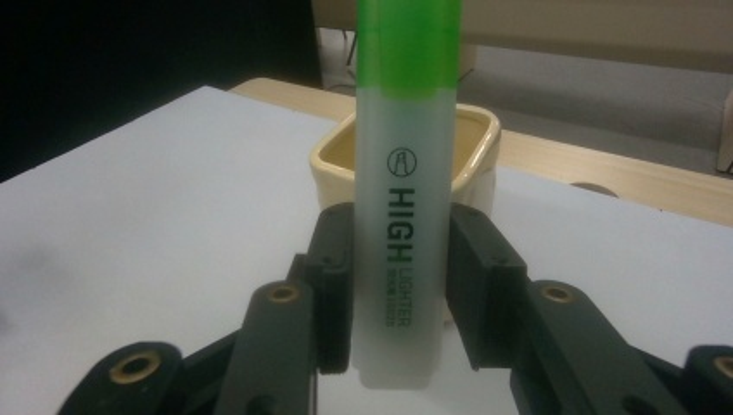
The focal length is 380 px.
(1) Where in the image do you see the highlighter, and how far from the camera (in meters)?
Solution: 403,199, 0.09 meters
